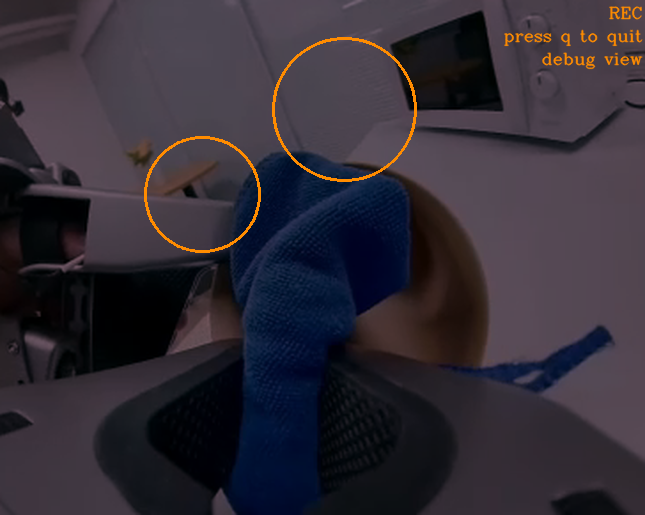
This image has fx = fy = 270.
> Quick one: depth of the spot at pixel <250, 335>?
0.083 m
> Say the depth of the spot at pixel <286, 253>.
0.082 m
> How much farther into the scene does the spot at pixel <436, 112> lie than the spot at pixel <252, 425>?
0.413 m
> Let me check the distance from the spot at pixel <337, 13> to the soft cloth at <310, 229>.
1.466 m
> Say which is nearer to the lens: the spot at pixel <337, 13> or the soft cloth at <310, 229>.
the soft cloth at <310, 229>
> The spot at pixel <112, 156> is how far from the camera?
2.244 m
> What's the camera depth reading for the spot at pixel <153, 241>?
0.086 m
